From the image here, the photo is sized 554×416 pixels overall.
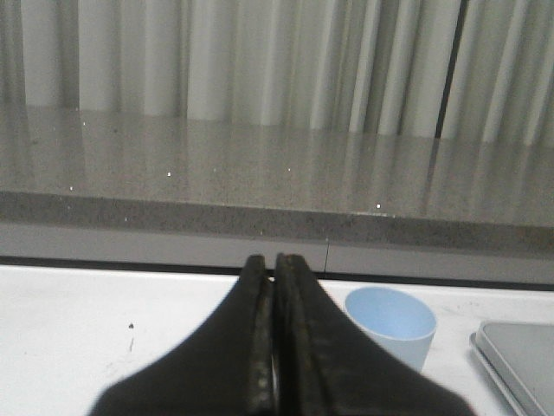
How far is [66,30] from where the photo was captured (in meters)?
1.05

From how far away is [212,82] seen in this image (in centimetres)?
110.4

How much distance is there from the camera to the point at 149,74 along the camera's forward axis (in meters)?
1.08

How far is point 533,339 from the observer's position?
0.40 meters

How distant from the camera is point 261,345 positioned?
7.8 centimetres

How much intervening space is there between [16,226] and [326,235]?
383 millimetres

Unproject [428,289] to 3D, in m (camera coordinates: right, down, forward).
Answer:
(0.197, 0.132, 0.559)

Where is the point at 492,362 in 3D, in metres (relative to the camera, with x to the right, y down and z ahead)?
(0.195, 0.158, 0.390)

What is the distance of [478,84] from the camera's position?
44.55 inches

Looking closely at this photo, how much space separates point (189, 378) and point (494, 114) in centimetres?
124.9

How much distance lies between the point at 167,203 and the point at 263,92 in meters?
0.65

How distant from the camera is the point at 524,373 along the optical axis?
0.36m

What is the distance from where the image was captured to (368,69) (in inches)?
42.97

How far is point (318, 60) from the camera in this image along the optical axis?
106.6 centimetres

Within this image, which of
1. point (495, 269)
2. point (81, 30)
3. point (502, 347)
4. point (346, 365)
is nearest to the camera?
point (346, 365)

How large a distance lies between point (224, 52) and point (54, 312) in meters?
0.80

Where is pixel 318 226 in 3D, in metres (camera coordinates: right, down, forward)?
(0.052, 0.048, 0.537)

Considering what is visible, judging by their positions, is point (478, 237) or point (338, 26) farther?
point (338, 26)

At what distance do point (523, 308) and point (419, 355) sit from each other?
0.28 metres

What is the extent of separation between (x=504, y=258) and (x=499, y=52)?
28.76 inches

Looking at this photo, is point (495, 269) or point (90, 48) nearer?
point (495, 269)

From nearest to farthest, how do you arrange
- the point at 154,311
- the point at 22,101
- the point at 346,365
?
the point at 346,365 < the point at 154,311 < the point at 22,101

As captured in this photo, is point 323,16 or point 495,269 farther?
point 323,16
